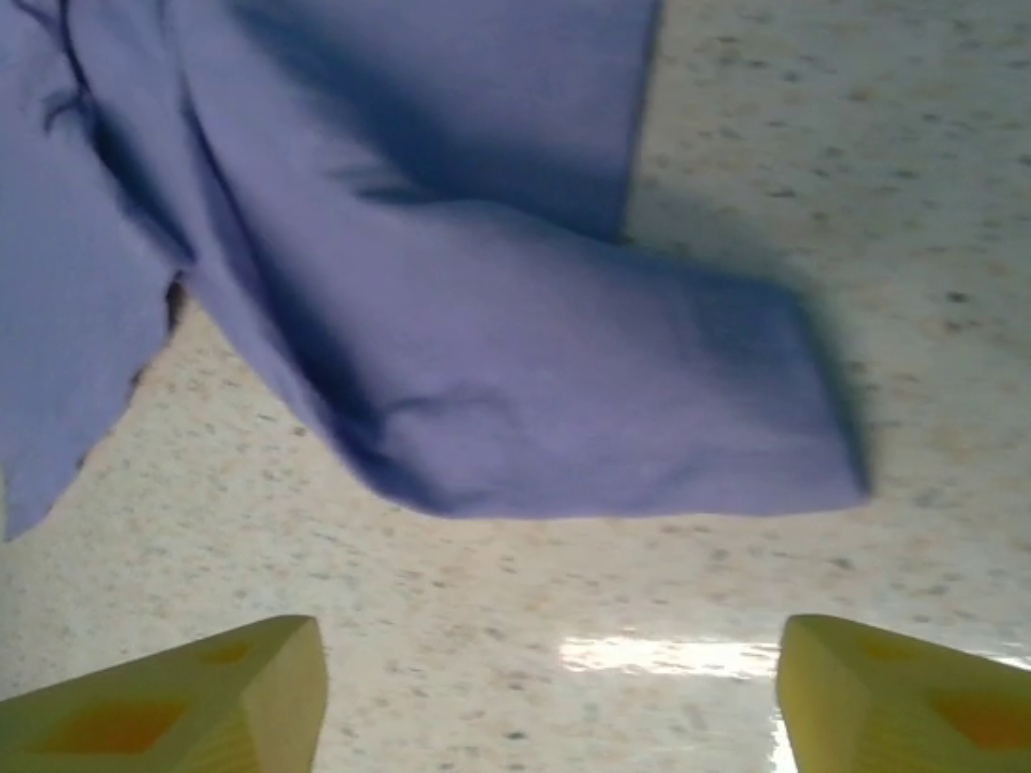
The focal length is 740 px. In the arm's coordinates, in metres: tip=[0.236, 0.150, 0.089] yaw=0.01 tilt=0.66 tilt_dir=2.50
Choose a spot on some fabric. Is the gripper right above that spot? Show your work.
Fabric: pixel (358, 126)
Where the gripper would land: (736, 511)
Error right in the picture ≈ -0.094 m
Error up in the picture ≈ 0.091 m
Picture right, in the arm's axes = (cos(yaw), sin(yaw)) = (cos(0.01), sin(0.01)) = (1.000, 0.010)
Picture up, in the arm's axes = (-sin(yaw), cos(yaw)) = (-0.010, 1.000)
Move = error right × picture right + error up × picture up = -0.094 × (1.000, 0.010) + 0.091 × (-0.010, 1.000) = (-0.095, 0.090) m
Goal = tip + move = (0.236, 0.150) + (-0.095, 0.090) = (0.141, 0.240) m
Distance to move = √((-0.095)² + 0.090²) = 0.131 m
Lined up (within 0.02 m)? 0.131 ≥ 0.02, so no
